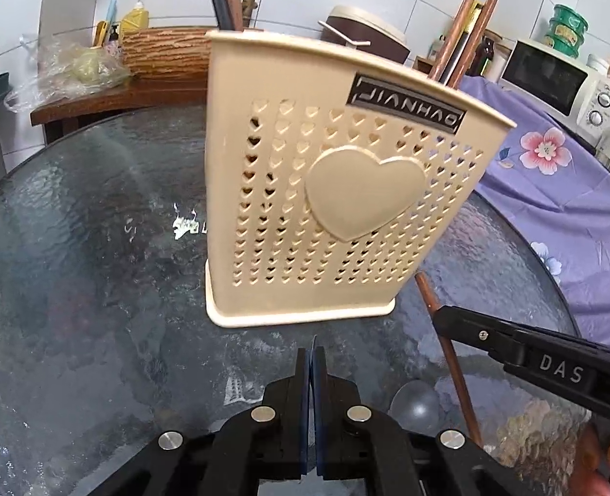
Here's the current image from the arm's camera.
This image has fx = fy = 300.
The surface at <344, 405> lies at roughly 8.4 cm from the camera.
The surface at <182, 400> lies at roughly 13.6 cm from the camera.
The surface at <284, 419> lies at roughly 7.7 cm from the camera.
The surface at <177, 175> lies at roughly 29.5 cm from the camera.
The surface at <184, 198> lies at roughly 26.5 cm from the camera.
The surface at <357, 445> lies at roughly 6.6 cm from the camera.
